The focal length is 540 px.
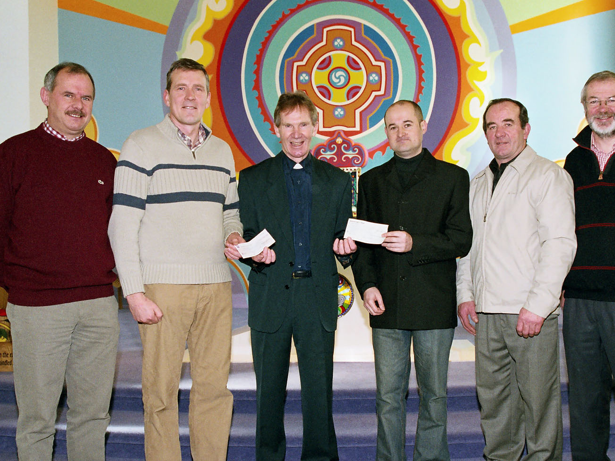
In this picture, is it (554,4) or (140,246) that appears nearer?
(140,246)

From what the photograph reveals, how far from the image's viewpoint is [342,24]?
5943mm

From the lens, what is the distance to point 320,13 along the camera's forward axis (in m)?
5.97

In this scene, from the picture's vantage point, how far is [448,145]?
5.90 m

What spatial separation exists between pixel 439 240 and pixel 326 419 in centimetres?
89

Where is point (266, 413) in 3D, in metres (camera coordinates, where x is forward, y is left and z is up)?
(2.26, 0.17, -0.76)

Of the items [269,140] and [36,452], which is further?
[269,140]

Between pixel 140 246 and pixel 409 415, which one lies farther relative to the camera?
pixel 409 415

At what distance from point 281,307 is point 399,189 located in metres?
0.73

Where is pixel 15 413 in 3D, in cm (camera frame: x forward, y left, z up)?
(331, 175, -110)

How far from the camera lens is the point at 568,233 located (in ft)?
7.20

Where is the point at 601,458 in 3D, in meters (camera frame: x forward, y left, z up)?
(2.27, -1.26, -0.98)

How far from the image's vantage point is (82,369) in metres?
2.19

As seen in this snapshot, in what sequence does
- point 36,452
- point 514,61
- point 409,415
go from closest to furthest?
point 36,452 → point 409,415 → point 514,61

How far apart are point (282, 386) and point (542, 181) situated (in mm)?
1404

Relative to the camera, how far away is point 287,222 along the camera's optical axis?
2.31m

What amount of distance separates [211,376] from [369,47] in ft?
15.2

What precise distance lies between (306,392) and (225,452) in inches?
16.5

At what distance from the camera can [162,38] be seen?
236 inches

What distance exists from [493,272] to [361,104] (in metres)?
3.96

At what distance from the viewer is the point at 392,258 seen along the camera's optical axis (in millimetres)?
2356

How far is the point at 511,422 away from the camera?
2.32m

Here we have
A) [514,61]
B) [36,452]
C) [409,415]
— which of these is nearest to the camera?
[36,452]
